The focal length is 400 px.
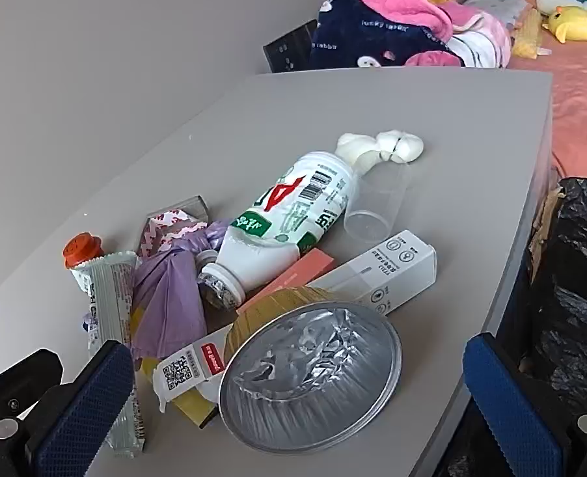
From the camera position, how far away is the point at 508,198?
0.255 metres

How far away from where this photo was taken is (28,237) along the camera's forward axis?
0.436 meters

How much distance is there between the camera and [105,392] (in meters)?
0.085

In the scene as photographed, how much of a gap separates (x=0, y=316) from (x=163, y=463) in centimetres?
31.0

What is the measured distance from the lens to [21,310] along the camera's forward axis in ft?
1.157

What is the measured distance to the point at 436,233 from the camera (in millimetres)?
256

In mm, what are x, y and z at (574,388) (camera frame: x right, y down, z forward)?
(335, 182, 368)

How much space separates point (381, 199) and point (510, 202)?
0.098 m

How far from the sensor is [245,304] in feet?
0.769

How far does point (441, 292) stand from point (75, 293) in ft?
1.047

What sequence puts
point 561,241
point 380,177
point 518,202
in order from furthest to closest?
point 561,241
point 380,177
point 518,202

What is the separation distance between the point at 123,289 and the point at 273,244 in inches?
4.01

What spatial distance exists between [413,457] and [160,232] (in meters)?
0.270

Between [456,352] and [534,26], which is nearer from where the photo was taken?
[456,352]

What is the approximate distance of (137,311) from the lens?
248mm

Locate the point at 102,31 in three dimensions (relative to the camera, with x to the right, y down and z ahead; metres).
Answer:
(-0.260, -0.279, 0.445)

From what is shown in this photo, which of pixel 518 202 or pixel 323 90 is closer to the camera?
pixel 518 202

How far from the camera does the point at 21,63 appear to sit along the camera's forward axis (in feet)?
1.222

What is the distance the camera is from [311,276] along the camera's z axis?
23.8 cm

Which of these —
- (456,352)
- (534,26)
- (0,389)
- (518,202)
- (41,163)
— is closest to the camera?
(0,389)

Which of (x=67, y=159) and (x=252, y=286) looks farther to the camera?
(x=67, y=159)

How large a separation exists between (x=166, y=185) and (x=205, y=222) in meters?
0.140

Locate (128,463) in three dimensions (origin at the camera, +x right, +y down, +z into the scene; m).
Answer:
(-0.097, 0.133, 0.194)
